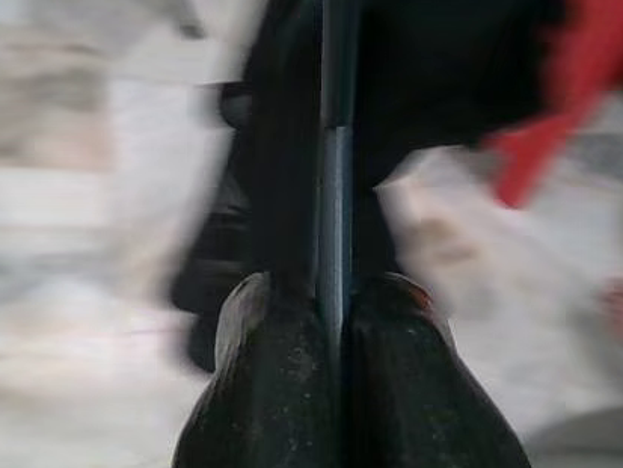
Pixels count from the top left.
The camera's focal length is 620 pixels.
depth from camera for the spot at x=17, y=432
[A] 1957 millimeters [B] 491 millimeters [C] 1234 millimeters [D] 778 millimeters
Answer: [D] 778 millimeters
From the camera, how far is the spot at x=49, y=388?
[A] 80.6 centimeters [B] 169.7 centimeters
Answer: [A] 80.6 centimeters
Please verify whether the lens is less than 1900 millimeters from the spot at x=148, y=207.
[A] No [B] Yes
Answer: [B] Yes
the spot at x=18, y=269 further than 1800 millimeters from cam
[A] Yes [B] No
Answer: [B] No
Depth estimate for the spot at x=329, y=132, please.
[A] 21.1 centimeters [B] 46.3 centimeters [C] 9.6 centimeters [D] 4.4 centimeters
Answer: [C] 9.6 centimeters
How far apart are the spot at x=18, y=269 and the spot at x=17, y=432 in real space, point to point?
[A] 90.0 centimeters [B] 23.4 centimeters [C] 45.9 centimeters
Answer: [B] 23.4 centimeters
